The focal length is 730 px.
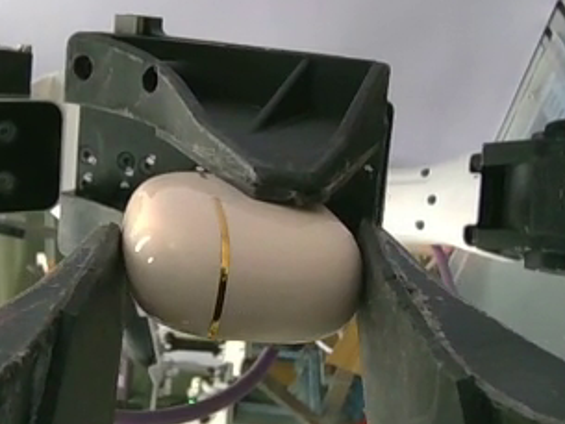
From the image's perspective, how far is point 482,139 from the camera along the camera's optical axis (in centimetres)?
81.6

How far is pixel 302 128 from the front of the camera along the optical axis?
0.176 m

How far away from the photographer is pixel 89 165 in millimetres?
237

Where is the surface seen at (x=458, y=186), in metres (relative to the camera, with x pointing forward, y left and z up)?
(0.460, -0.110, 0.017)

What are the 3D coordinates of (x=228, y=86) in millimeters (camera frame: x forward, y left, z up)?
(213, 16, 38)

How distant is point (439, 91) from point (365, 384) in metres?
0.674

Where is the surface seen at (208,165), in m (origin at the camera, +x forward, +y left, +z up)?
(0.159, 0.016, 0.010)

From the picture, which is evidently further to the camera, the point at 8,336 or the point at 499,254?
the point at 499,254

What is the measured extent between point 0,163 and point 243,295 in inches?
5.92

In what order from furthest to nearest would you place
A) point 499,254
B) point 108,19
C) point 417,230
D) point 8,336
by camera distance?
point 108,19 > point 417,230 > point 499,254 > point 8,336

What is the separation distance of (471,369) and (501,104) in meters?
0.746

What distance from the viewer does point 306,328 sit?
13.4 cm

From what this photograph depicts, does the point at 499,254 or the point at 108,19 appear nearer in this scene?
the point at 499,254

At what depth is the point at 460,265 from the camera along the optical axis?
89.5cm

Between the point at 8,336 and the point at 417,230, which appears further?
the point at 417,230

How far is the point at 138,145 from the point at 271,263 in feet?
0.377

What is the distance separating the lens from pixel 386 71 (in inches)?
7.94

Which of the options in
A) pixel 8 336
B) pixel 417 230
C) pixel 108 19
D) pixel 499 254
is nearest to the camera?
pixel 8 336

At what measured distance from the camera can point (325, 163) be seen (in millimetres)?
145

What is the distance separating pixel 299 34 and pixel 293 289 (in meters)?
0.618

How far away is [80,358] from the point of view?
0.310 feet

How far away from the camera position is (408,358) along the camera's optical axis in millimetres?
96

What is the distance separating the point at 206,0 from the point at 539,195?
15.83 inches
